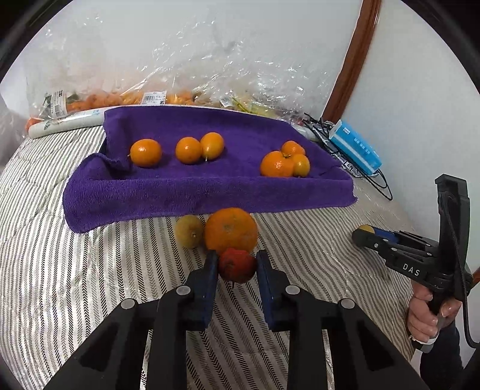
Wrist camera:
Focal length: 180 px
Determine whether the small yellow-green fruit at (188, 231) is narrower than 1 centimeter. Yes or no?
no
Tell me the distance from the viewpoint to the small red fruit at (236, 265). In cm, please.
10.6 centimeters
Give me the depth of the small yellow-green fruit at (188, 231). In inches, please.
5.3 inches
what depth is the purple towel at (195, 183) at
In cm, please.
14.6 centimeters
